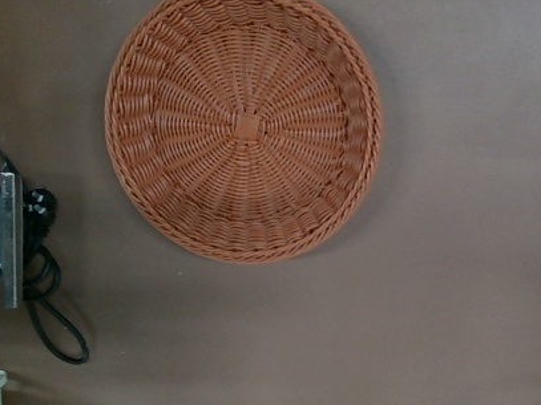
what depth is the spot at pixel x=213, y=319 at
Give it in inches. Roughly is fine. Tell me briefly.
The distance from the camera to the spot at pixel x=213, y=319 is 26 in.
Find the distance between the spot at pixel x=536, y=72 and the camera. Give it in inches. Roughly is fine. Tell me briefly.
In camera coordinates, the spot at pixel x=536, y=72 has a depth of 22 in.
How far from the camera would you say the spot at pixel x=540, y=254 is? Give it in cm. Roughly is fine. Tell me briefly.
The range from the camera to the spot at pixel x=540, y=254 is 60 cm.
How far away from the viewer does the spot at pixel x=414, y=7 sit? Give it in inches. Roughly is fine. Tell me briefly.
The spot at pixel x=414, y=7 has a depth from the camera of 22 in.
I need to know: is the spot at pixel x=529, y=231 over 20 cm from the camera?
yes
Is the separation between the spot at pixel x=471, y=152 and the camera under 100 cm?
yes
